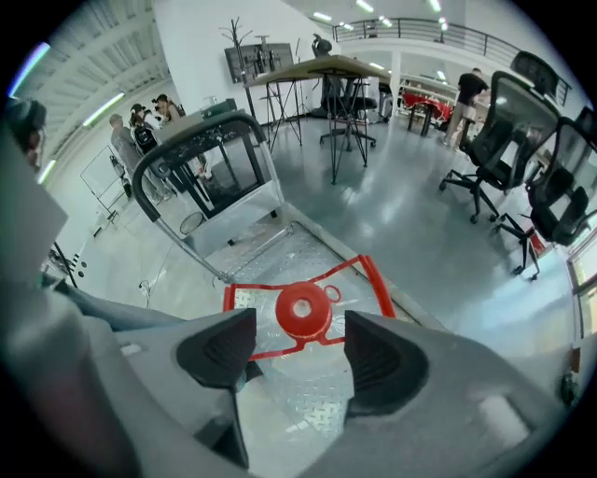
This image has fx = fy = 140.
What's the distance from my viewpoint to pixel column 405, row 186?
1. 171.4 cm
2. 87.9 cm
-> 2
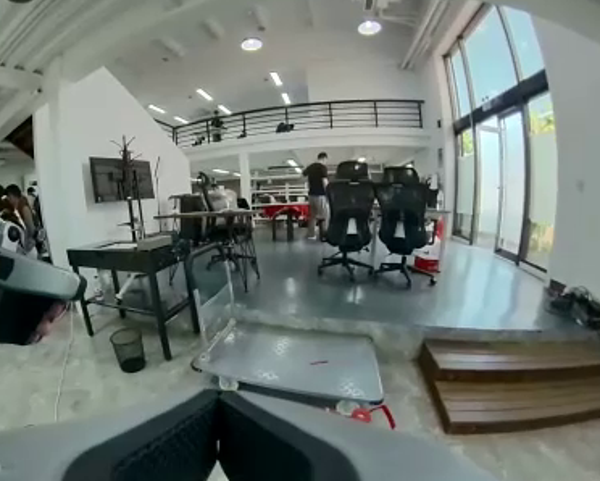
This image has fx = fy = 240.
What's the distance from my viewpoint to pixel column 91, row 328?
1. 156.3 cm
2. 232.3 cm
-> 1
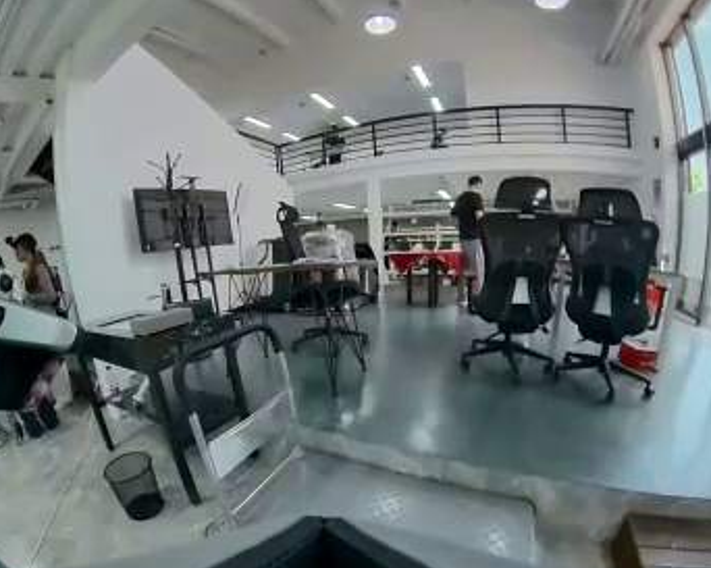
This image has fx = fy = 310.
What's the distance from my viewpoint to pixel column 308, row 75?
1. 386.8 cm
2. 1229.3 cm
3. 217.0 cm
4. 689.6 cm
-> 4
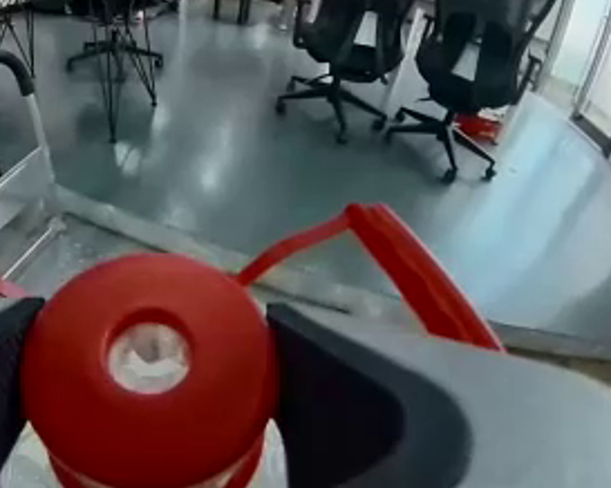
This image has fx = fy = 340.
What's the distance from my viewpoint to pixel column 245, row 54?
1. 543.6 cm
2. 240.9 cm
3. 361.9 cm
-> 2
